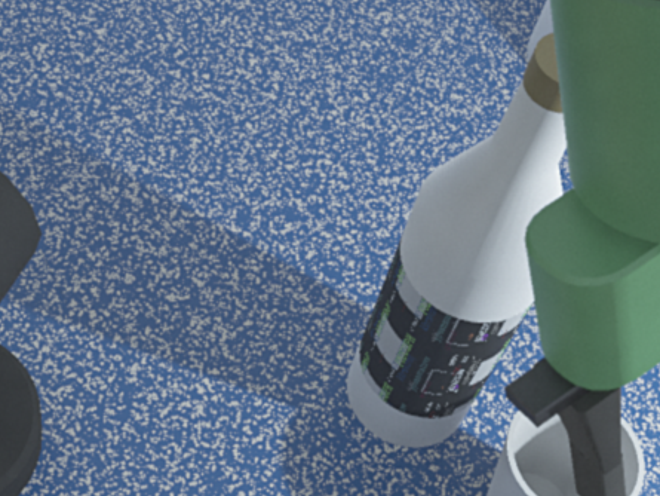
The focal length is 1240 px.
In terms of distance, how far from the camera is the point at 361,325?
77.5cm

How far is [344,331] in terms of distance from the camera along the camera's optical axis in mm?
771

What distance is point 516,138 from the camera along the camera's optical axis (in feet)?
1.757

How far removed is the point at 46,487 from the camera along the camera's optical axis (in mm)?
683

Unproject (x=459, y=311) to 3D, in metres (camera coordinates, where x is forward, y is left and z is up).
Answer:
(0.606, -0.063, -0.031)

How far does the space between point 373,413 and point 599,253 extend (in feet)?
1.416

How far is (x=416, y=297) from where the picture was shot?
61.9 centimetres

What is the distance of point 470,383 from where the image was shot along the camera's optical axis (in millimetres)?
674

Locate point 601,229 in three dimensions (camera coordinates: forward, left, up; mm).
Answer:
(307, -67, 5)

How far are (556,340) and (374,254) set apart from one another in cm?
48.6

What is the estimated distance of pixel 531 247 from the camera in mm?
308

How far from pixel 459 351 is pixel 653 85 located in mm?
386

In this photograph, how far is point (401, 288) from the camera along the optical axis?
63.0cm

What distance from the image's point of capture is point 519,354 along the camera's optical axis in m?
0.784

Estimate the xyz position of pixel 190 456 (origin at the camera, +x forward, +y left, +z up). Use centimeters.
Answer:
(70.7, 8.0, -12.0)
